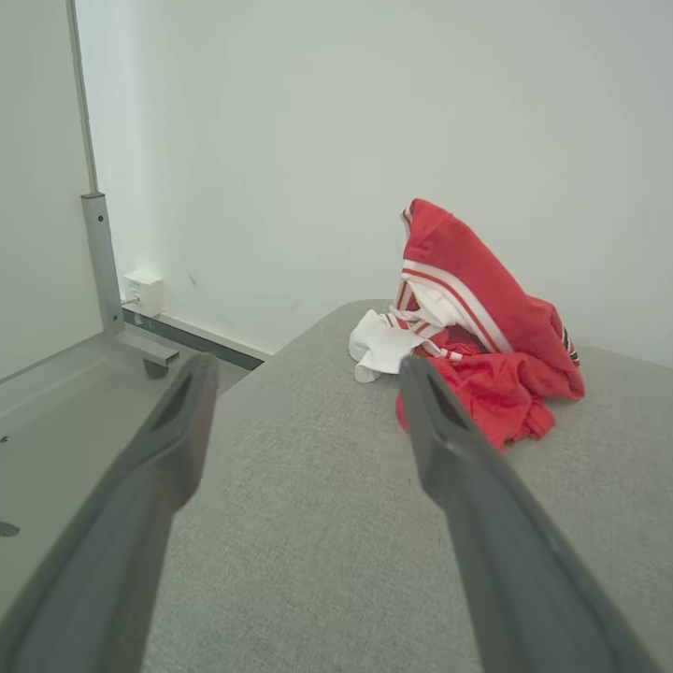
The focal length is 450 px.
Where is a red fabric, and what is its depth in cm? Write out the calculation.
Position in the image: (500, 381)
Edges: (409, 220), (554, 419)
Apparent size = √((554 − 409)² + (419 − 220)²) = 246 px
Physical size ≈ 18.7 cm
Distance = focal length × physical size ÷ apparent size = 450 × 18.7 ÷ 246 = 34.2 cm
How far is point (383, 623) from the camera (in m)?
0.234
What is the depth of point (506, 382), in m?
0.321
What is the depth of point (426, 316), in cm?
35.8
